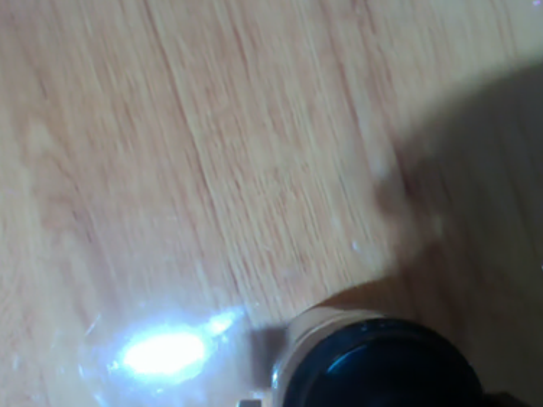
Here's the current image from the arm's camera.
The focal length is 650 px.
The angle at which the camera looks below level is 82 deg.
